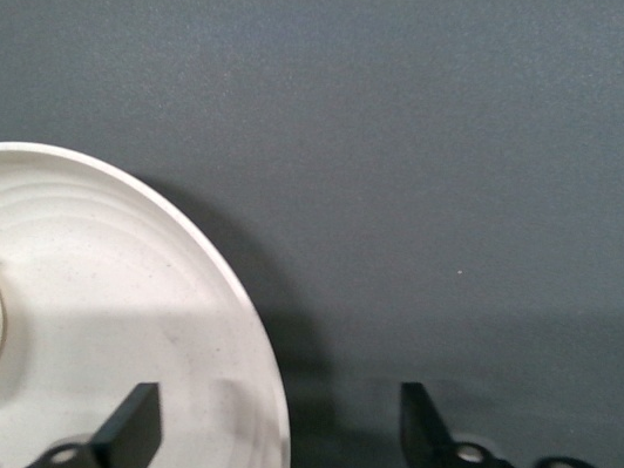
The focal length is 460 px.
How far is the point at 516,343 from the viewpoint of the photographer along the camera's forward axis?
6.15 inches

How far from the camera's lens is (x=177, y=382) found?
16.7cm

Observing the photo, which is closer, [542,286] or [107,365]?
[542,286]

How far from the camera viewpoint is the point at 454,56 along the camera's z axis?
0.496 ft

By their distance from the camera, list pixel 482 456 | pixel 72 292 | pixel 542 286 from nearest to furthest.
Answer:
pixel 482 456 < pixel 542 286 < pixel 72 292

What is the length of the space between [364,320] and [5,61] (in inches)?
6.82

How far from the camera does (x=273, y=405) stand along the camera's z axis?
0.496 feet

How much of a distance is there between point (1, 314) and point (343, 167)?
14.8 cm

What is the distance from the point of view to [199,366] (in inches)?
6.38

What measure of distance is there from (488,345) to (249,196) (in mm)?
100

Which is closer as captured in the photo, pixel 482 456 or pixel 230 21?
pixel 482 456

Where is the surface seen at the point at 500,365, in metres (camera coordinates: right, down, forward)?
(0.065, 0.046, 0.158)

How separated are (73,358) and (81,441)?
3.5 centimetres

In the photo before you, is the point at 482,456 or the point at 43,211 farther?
the point at 43,211

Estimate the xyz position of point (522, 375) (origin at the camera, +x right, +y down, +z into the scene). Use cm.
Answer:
(7.3, 4.9, 15.7)

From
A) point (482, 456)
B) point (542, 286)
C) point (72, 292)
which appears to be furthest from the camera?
point (72, 292)

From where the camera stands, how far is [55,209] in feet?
0.565

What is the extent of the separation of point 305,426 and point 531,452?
81 millimetres

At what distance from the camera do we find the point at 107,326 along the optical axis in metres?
0.175

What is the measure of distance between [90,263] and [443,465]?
14.2 cm

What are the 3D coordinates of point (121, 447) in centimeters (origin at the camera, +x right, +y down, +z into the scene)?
(-5.2, 5.9, 12.1)

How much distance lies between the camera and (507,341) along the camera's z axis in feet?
0.514

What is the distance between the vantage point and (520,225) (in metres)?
0.153
